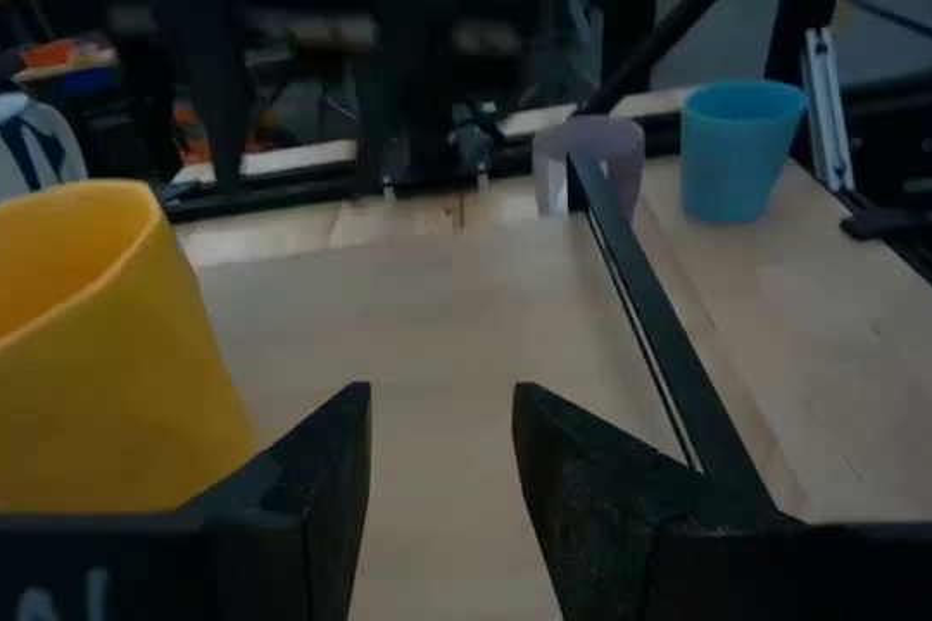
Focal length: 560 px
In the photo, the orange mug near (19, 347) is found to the left of the gripper.
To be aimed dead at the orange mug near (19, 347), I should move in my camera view up.
